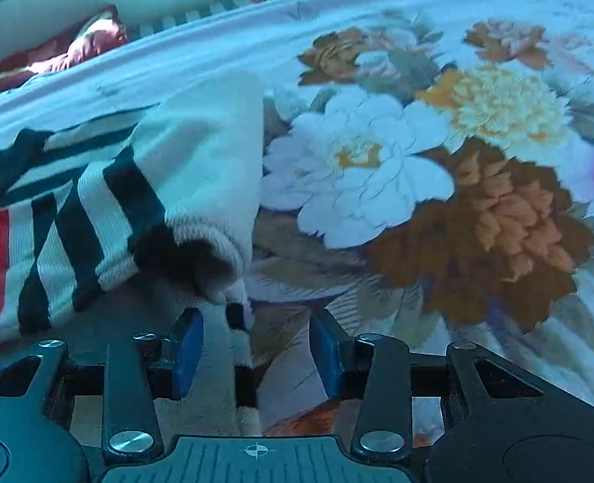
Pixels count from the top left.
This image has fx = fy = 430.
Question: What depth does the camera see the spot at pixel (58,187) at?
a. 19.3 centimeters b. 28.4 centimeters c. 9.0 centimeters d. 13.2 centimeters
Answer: b

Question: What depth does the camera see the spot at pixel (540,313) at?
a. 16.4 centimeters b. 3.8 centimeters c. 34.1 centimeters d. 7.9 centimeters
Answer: a

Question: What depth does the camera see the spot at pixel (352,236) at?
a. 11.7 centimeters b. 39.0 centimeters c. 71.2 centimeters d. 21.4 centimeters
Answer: d

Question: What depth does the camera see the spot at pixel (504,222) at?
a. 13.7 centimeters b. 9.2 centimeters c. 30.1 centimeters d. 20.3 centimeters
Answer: d

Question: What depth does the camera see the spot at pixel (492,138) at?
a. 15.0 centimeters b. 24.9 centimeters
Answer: b

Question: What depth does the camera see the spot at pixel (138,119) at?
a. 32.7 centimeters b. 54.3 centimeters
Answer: a

